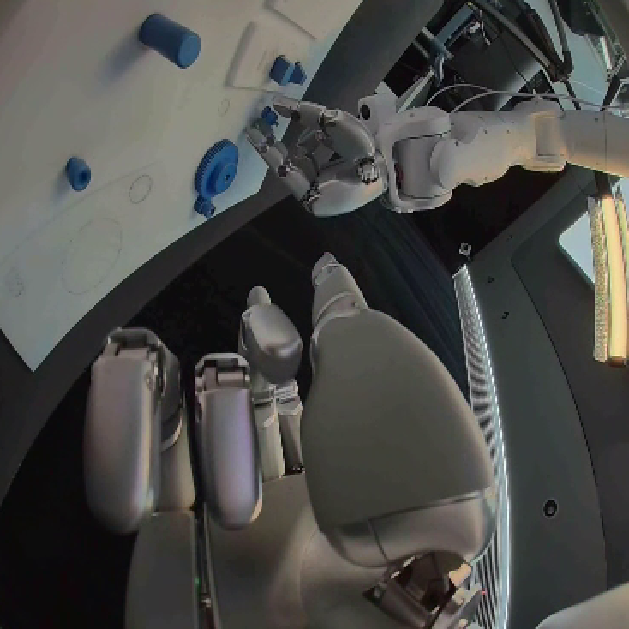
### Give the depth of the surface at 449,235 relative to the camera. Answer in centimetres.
I'd estimate 252.6 centimetres.

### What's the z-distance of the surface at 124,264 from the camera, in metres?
Approximately 0.193 metres.

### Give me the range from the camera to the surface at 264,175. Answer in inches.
Looks like 15.2 inches.

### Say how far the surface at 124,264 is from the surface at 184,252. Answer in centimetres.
11.4 centimetres or so.

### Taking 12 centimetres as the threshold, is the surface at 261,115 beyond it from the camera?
Yes

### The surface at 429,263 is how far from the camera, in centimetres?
I'd estimate 221.9 centimetres.

